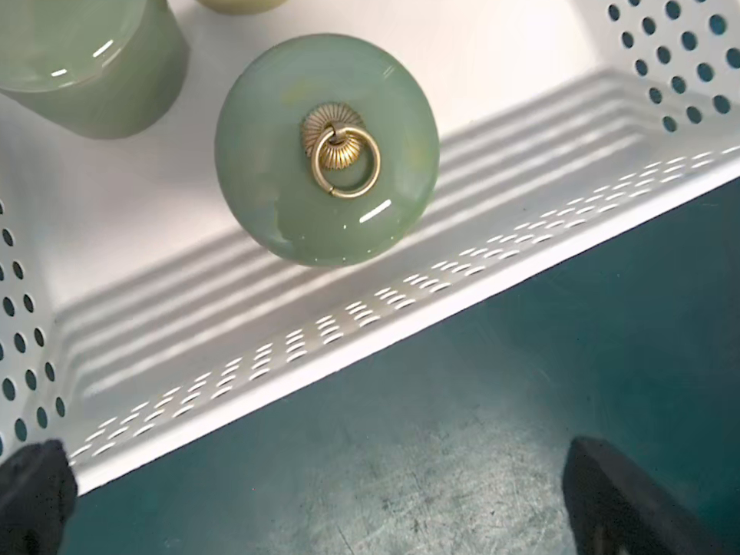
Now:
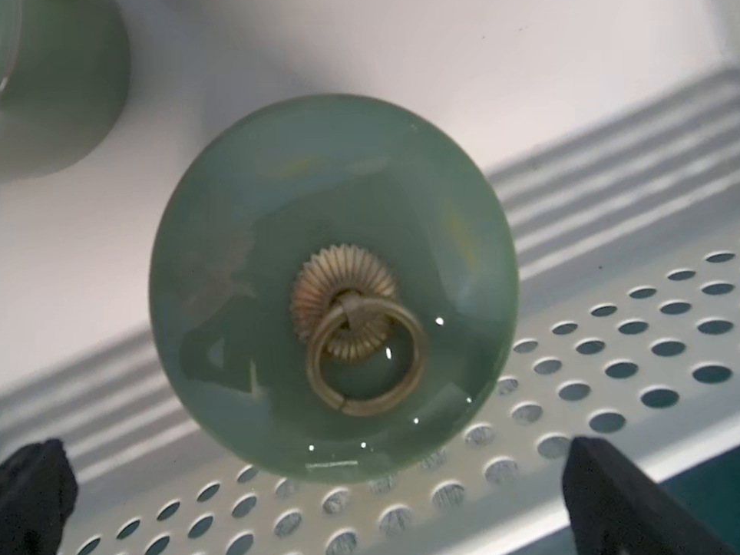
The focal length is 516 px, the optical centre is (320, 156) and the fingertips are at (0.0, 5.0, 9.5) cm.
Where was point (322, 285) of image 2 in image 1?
[321, 123]
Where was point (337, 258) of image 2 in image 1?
[330, 110]
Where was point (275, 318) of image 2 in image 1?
[291, 148]
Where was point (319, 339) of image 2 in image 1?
[318, 151]
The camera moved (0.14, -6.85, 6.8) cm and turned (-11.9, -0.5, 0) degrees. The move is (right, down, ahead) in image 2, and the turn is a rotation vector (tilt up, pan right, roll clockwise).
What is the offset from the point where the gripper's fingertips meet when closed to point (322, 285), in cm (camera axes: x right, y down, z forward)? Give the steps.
In image 1: (321, 123)
Lens distortion: small
Without the rotation = (321, 123) rotated by (11.9, 0.5, 0) degrees = (326, 12)
Parallax in y = 12 - 285 = -273 px
Pixels from centre = 12 - 156 = -144 px
Depth = (focal length * move down - pixels from centre * move ahead) / parallax = (516 * (-6.85) - (-144) * 6.8) / (-273) = (-3534.6 - (-979.2)) / (-273) = -2555.4 / (-273) = 9.4 cm
Right of the camera ~ 0.1 cm
Down from the camera ~ 2.2 cm
From the fingertips = (right, down, depth) - fingertips = (0.1, 2.2, 9.4) - (0.0, 5.0, 9.5) = (0.1, -2.8, -0.1) cm
Between the fingers? no
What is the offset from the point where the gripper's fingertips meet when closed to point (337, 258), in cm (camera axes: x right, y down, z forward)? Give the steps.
In image 1: (330, 110)
Lens distortion: small
Without the rotation = (330, 110) rotated by (11.9, 0.5, 0) degrees = (335, -2)
Parallax in y = -2 - 258 = -260 px
Pixels from centre = -2 - 156 = -158 px
Depth = (focal length * move down - pixels from centre * move ahead) / parallax = (516 * (-6.85) - (-158) * 6.8) / (-260) = (-3534.6 - (-1074.4)) / (-260) = -2460.2 / (-260) = 9.5 cm
Right of the camera ~ 0.3 cm
Down from the camera ~ 1.7 cm
From the fingertips = (right, down, depth) - fingertips = (0.3, 1.7, 9.5) - (0.0, 5.0, 9.5) = (0.3, -3.3, 0.0) cm
Between the fingers? no
